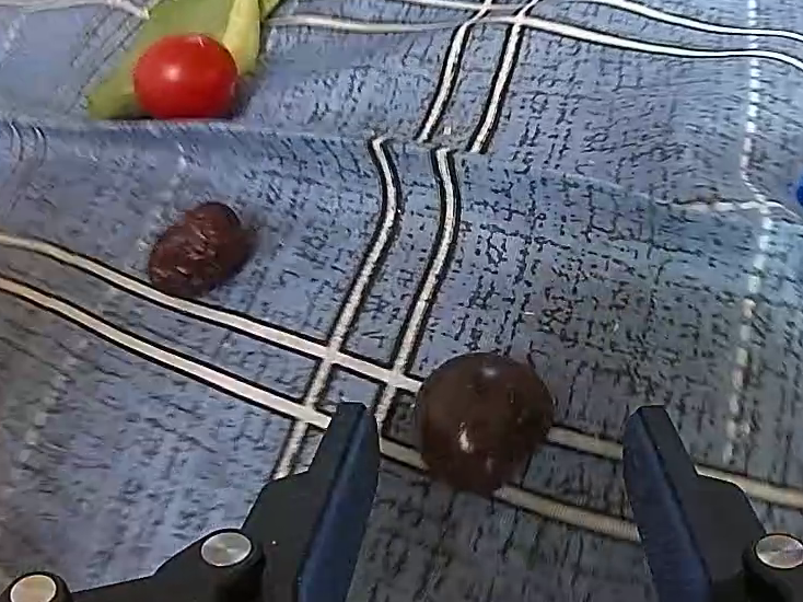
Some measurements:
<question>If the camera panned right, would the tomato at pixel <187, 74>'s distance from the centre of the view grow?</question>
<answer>yes</answer>
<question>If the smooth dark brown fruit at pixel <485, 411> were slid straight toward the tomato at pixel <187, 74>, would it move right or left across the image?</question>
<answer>left</answer>
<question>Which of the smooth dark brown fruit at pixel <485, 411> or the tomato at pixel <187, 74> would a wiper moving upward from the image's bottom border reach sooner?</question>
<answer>the smooth dark brown fruit</answer>
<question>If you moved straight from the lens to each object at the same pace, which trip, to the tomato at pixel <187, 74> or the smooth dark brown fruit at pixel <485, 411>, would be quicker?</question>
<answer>the smooth dark brown fruit</answer>
